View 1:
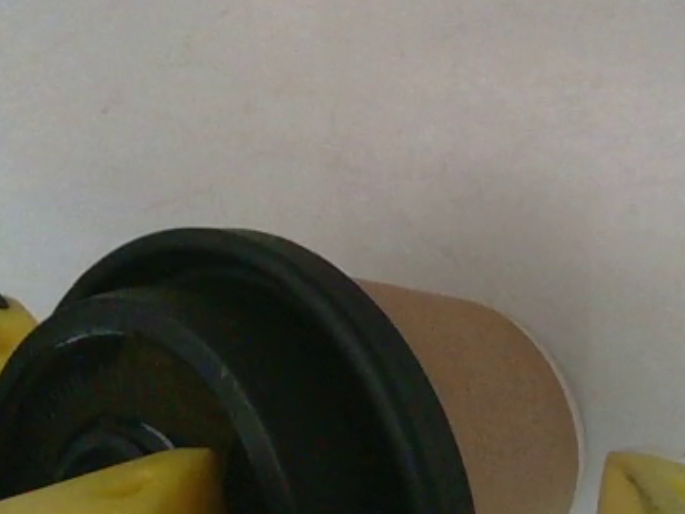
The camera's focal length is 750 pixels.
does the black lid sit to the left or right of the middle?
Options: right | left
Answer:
left
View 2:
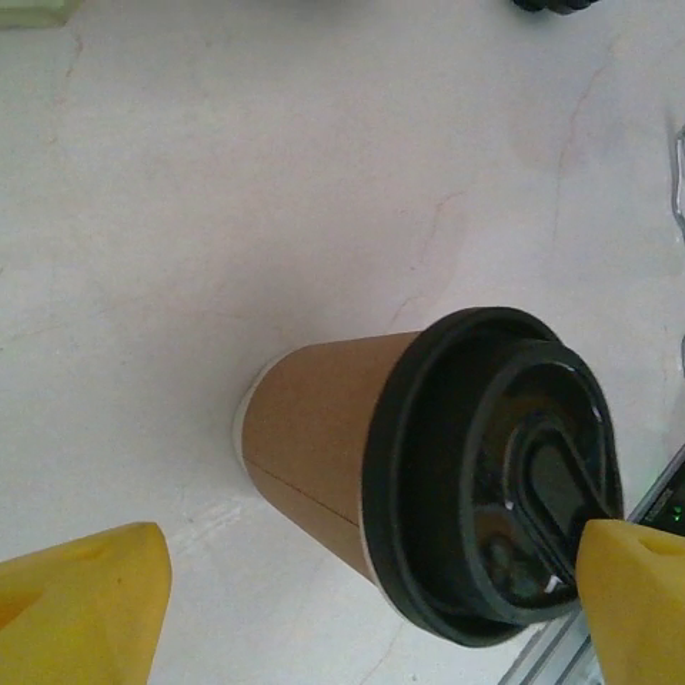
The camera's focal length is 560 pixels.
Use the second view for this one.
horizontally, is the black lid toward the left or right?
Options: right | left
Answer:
right
